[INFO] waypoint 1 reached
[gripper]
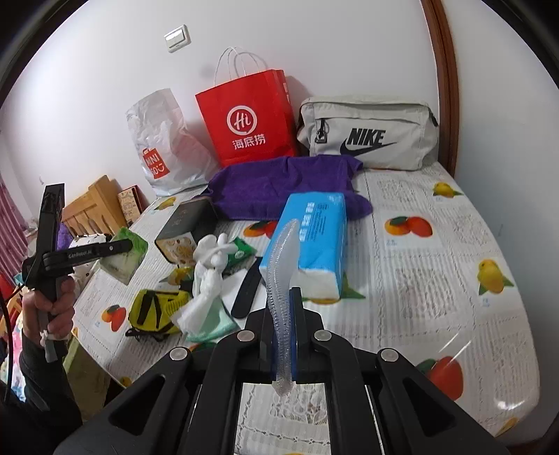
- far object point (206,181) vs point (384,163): point (206,181)
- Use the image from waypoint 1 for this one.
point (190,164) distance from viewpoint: 0.556 m
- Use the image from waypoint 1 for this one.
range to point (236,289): 0.251 m
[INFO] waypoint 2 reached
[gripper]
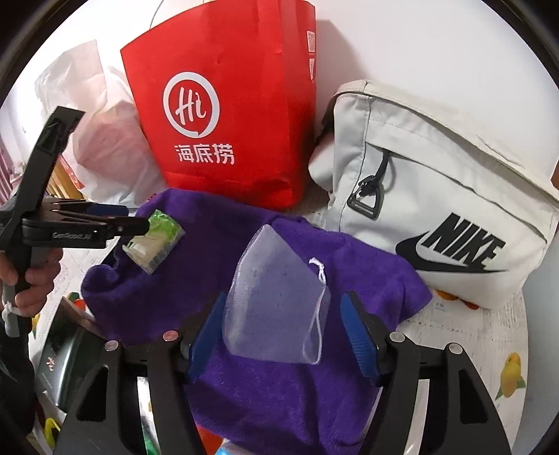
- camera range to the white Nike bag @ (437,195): 0.149 m
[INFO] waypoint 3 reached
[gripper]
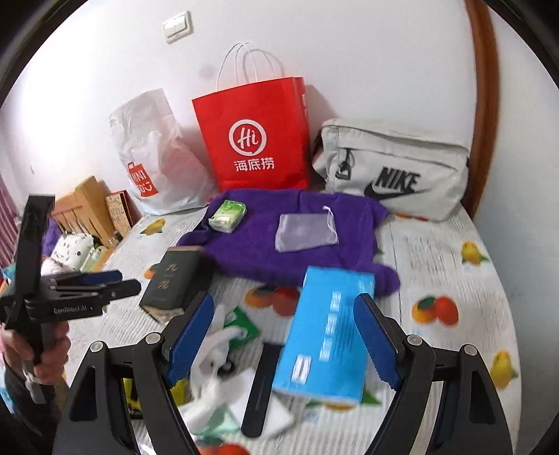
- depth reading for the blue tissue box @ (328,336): 0.198 m
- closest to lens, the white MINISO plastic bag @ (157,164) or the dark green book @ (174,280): the dark green book
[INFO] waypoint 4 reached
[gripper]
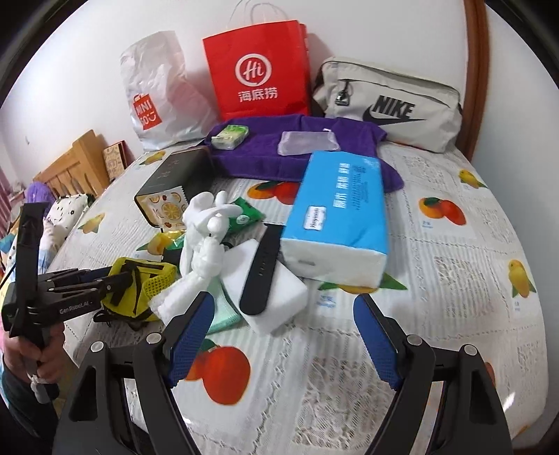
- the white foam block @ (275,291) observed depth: 0.158 m
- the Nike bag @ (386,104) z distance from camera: 0.346 m
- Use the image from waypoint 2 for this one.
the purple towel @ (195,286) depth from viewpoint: 0.218 m
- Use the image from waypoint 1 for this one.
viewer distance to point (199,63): 0.483 m
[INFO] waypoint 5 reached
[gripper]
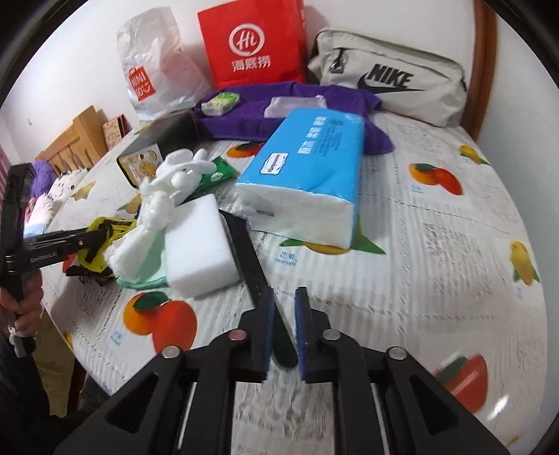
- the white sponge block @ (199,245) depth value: 0.148 m
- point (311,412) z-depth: 0.101 m
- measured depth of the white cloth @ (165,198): 0.155 m
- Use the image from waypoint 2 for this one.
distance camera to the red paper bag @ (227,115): 0.192 m
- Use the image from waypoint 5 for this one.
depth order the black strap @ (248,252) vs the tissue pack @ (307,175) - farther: the black strap
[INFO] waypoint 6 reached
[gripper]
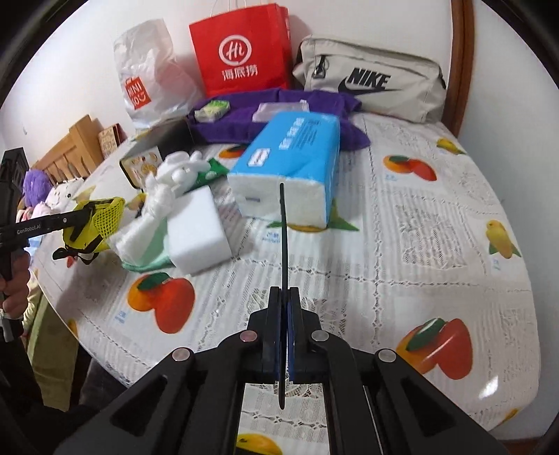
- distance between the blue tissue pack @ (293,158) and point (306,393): 0.184 m
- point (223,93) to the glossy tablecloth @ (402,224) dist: 0.539 m
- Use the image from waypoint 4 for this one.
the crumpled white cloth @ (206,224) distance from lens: 0.200 m
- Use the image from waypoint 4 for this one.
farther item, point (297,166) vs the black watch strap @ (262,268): point (297,166)
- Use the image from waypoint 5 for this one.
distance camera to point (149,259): 0.160 m
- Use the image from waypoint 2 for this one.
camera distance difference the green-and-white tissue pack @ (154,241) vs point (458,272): 0.069 m
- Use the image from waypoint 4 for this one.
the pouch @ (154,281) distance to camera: 0.189 m
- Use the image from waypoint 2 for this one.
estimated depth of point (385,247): 0.201 m
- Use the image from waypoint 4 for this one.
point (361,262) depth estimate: 0.165 m
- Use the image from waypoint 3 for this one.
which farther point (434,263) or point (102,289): point (434,263)
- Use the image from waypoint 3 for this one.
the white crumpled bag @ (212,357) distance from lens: 0.208 m
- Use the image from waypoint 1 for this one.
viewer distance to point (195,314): 0.233 m
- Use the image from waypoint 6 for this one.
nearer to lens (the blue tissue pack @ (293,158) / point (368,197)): the blue tissue pack @ (293,158)
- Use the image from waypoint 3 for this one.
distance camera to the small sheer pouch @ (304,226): 0.394 m
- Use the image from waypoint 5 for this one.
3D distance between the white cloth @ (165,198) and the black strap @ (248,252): 0.083 m
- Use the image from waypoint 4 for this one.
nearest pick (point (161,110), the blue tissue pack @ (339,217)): the blue tissue pack @ (339,217)
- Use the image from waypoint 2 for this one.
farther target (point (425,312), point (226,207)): point (226,207)
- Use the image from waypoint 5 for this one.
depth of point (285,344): 0.129 m
